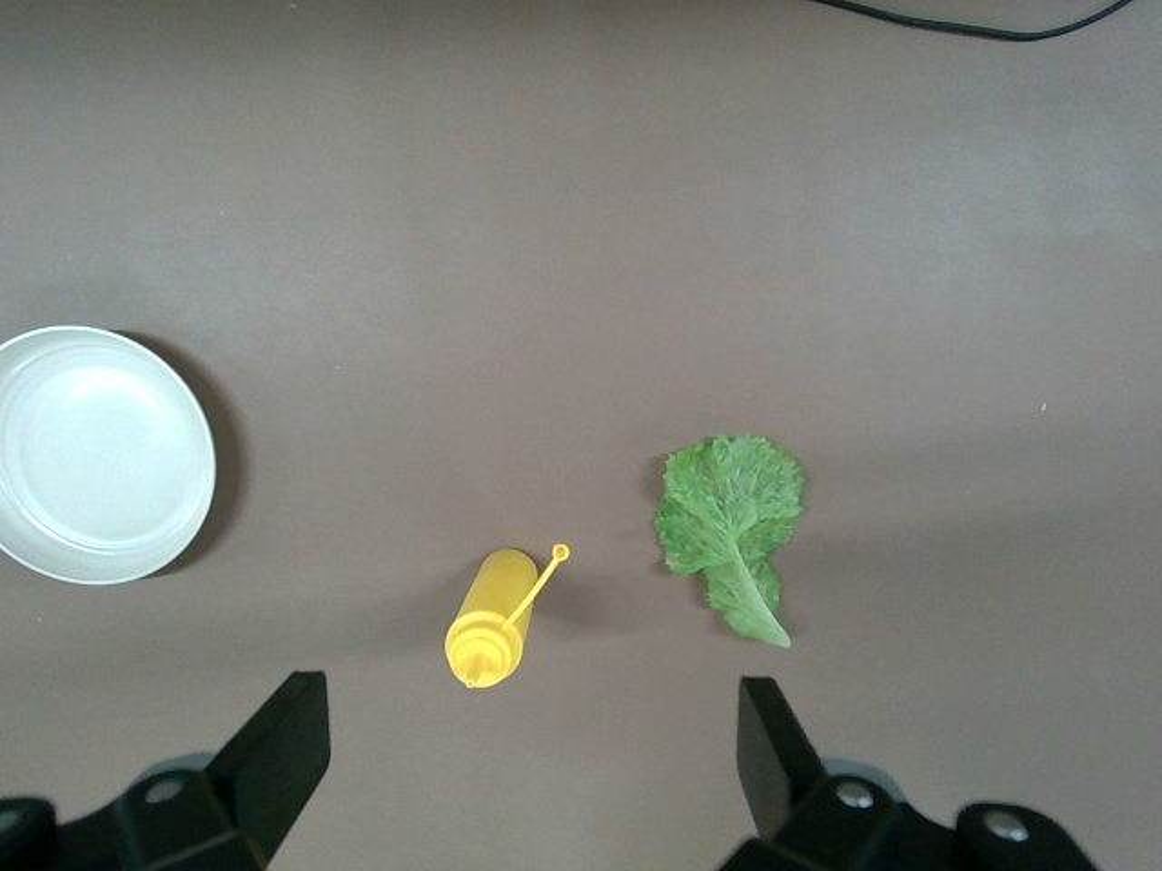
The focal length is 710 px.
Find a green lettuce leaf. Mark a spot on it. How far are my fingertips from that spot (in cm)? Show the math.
Where the fingertips would meet: at (539, 694), depth ≈ 16.4 cm
Green lettuce leaf: at (732, 503), depth ≈ 54.1 cm
Ahead = object depth - fingertip depth = 54.1 - 16.4 = 37.7 cm
Right of the fingertips ≈ 12.3 cm
Down from the fingertips ≈ -1.0 cm
Total distance = sqrt(ahead^2 + right^2 + down^2) = sqrt(37.7^2 + 12.3^2 + (-1.0)^2) = 39.7 cm
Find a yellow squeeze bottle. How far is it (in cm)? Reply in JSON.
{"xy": [491, 626], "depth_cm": 42.3}
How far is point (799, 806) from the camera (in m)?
0.104
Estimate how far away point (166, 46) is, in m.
0.509
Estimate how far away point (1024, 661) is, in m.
0.578
